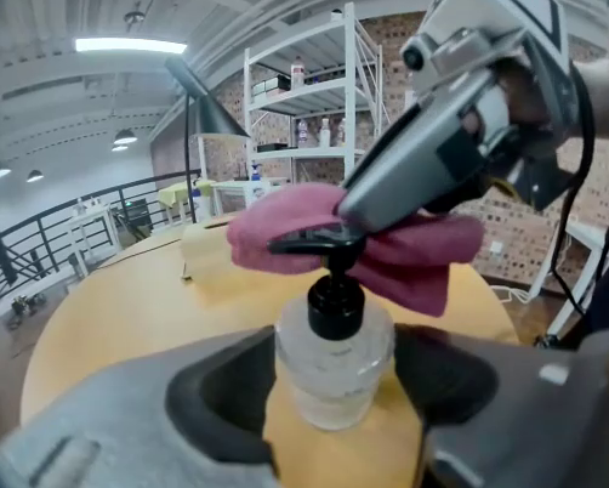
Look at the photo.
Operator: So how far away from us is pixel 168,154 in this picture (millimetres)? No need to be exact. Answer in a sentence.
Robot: From where the picture was taken, pixel 168,154 is about 3731 mm away.
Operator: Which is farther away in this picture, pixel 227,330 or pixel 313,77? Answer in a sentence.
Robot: Of pixel 227,330 and pixel 313,77, the more remote from the camera is pixel 313,77.
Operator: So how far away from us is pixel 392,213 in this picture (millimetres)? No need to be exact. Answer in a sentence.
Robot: The distance from the camera to pixel 392,213 is 95 mm.
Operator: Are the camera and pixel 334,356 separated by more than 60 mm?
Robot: yes
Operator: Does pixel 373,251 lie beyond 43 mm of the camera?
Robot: yes
